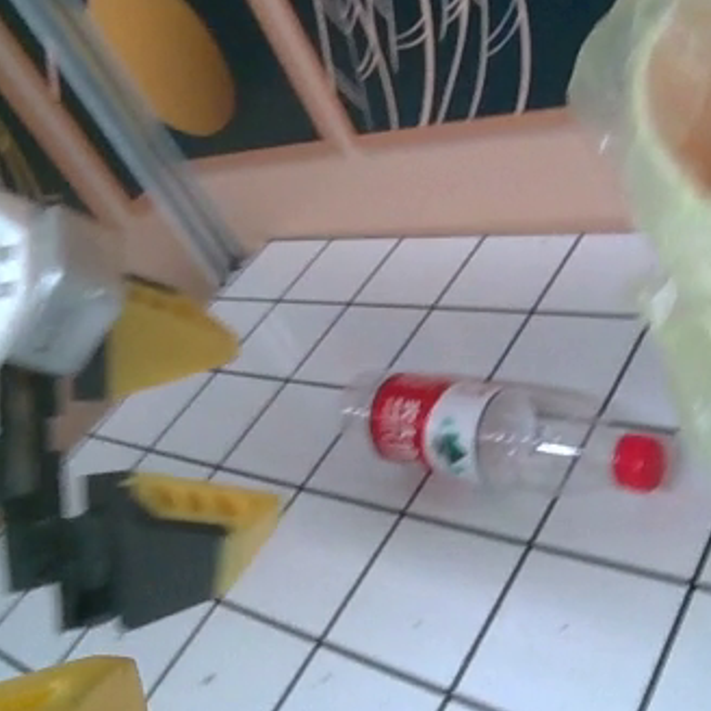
Q1. Turn this picture upside down. Is the bottle at (482,432) then on the left or right of the red cap at (640,454)?
A1. right

Q2. Which direction would be a mistaken instruction for sliding from the bottle at (482,432) over to the red cap at (640,454) in this image, right or left?
A2. left

